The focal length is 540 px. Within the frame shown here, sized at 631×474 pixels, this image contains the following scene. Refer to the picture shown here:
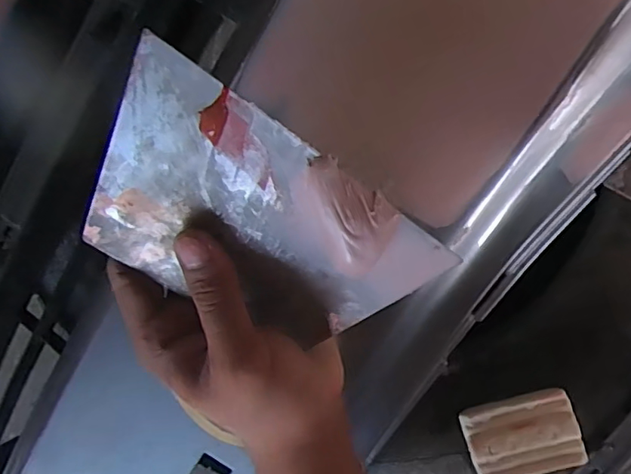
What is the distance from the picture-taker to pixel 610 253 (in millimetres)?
378

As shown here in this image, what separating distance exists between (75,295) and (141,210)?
205 mm

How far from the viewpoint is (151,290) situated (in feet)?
0.819

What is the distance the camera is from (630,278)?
370mm

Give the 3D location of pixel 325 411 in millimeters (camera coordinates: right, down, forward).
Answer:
(5, 83, 256)

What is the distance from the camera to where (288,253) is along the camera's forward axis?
23.2 centimetres

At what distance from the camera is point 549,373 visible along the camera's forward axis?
0.385 metres

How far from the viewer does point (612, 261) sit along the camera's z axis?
0.376 m

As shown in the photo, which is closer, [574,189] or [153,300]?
[153,300]

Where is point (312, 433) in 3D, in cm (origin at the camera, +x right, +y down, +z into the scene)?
(-0.1, 8.9, 24.6)

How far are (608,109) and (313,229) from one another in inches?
7.70

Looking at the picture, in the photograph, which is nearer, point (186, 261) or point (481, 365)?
point (186, 261)

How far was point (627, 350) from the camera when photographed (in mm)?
368

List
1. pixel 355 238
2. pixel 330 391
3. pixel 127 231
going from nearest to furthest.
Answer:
pixel 355 238
pixel 127 231
pixel 330 391

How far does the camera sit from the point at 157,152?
0.690ft

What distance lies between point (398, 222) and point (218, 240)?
0.246 ft

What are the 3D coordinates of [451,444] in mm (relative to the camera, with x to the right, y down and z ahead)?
(96, 146, 383)

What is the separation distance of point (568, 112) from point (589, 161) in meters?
0.030

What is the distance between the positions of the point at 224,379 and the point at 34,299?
257 mm

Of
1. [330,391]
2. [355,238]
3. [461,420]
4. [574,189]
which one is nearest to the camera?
[355,238]

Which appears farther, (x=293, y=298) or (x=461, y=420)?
(x=461, y=420)

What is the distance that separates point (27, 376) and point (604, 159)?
422 millimetres

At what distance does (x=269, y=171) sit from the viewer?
21.1cm
